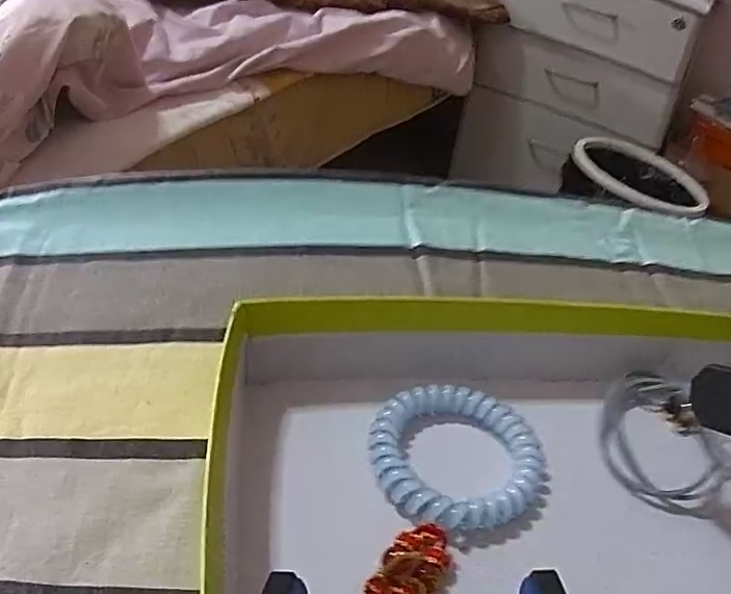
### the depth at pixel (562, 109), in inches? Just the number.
45.0

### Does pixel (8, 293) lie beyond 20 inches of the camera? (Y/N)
N

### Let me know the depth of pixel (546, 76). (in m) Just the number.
1.122

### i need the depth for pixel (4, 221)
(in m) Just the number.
0.277

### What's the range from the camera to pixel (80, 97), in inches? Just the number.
23.7

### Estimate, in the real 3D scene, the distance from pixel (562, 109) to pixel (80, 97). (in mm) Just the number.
864

